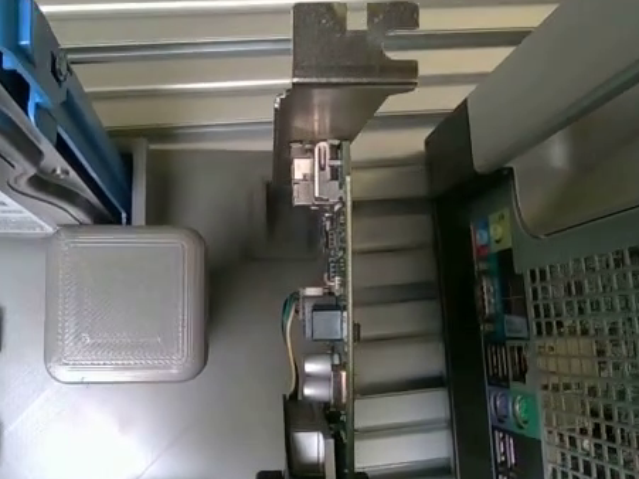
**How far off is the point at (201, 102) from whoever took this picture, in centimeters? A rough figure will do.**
26

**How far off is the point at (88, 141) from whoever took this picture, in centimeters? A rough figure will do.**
15

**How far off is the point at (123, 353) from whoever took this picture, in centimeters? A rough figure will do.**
9

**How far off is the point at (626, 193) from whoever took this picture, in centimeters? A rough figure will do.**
16

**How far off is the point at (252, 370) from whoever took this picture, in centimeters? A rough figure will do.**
23

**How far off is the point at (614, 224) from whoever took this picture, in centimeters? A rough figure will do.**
16

